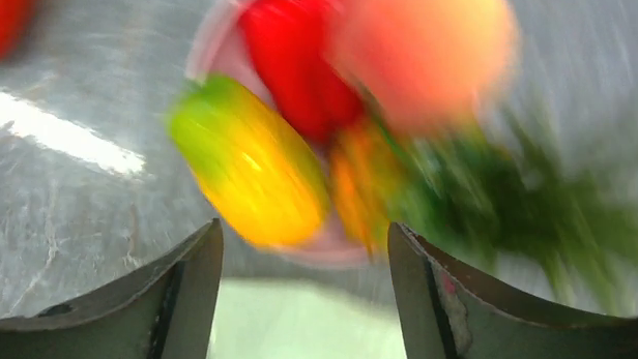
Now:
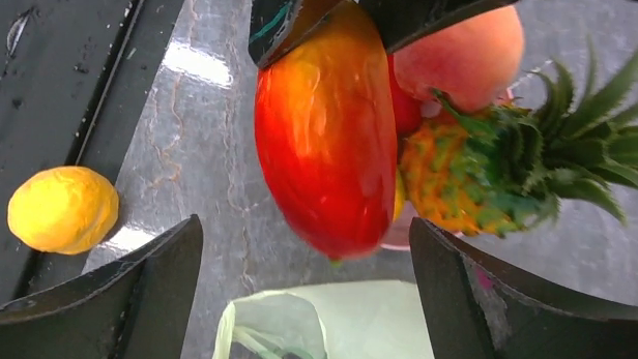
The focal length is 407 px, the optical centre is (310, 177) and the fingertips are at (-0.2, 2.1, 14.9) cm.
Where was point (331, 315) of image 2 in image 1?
[227, 314]
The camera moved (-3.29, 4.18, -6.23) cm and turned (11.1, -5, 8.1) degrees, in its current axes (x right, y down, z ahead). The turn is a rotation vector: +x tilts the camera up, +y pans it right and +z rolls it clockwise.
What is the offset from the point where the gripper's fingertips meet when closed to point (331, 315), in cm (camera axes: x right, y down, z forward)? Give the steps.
Match in image 1: (227, 314)
Lens distortion: small
With the camera's turn undone = (227, 314) rotated by (-11.1, 5, -8.1) degrees = (285, 416)
Parallax in y = 416 - 315 = 101 px
Pixels from centre = 416 - 177 = 239 px
Depth = (focal length * move down - pixels from centre * move ahead) / parallax = (407 * 4.18 - 239 * (-6.23)) / 101 = (1701.26 - (-1488.97)) / 101 = 3190.23 / 101 = 31.6 cm
Right of the camera = (x - centre x) * depth / focal length = (331 - 310) * 31.6 / 407 = 1.6 cm
Down from the camera = (y - centre y) * depth / focal length = (315 - 177) * 31.6 / 407 = 10.7 cm
Offset = (right, down, depth) - fingertips = (1.6, 10.7, 31.6) - (-0.2, 2.1, 14.9) = (1.8, 8.6, 16.7) cm
Between the fingers? no
